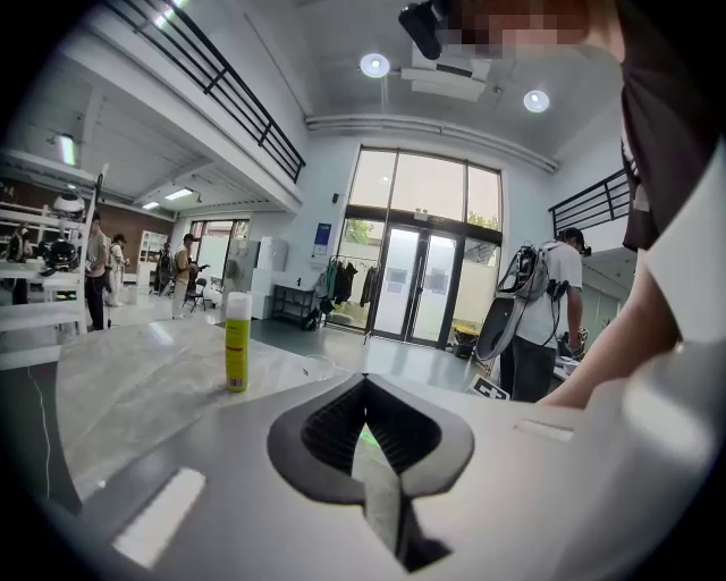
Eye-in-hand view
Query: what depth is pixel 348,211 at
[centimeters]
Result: Maybe 354 cm.
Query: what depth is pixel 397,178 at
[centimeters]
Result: Maybe 345 cm.
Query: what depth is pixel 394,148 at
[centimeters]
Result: Maybe 343 cm.
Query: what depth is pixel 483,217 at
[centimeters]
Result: Maybe 319 cm.
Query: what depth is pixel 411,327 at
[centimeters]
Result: Maybe 345 cm.
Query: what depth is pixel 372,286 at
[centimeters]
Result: Maybe 323 cm.
